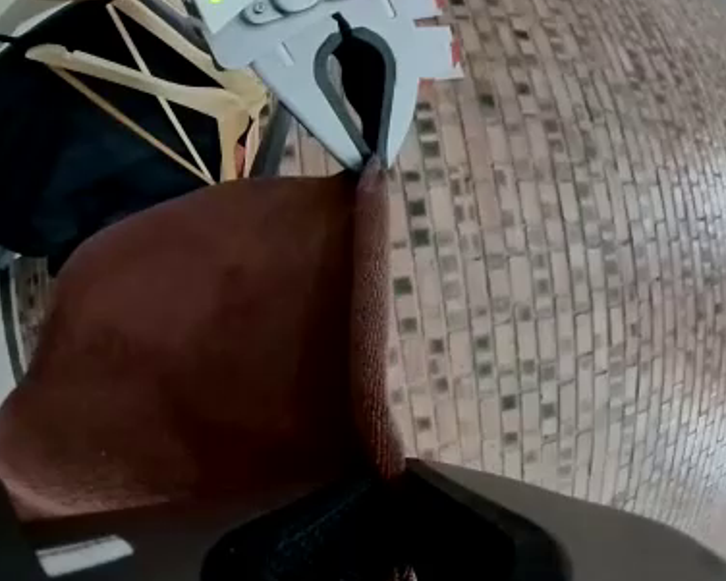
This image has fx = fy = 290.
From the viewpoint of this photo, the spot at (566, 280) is 66.6 cm away.
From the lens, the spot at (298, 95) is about 15.2 cm away.
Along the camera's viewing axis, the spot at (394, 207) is 71.1 cm out.
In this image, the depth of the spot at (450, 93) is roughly 69.7 cm.
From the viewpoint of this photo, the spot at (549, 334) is 67.0 cm away.
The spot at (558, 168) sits 67.0 cm from the camera.
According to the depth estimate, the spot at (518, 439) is 67.4 cm from the camera.
